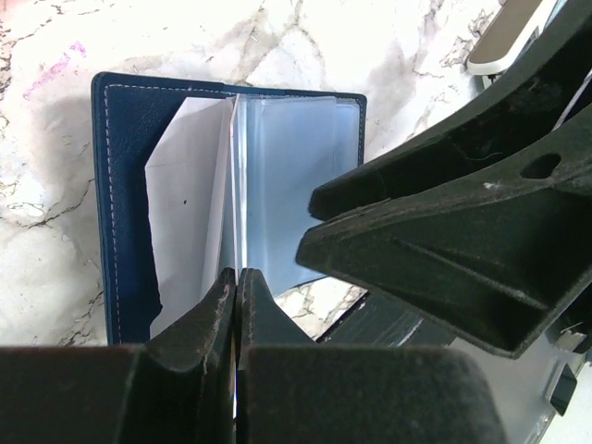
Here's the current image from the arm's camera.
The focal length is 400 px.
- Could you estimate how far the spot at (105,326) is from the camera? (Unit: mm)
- about 157 millimeters
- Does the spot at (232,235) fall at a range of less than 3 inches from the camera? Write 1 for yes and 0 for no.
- 0
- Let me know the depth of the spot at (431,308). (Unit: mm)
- about 142 millimeters
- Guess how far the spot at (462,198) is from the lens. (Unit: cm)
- about 11.9 centimeters
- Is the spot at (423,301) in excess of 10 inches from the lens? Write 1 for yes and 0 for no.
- 0
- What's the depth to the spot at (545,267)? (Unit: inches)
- about 5.0 inches
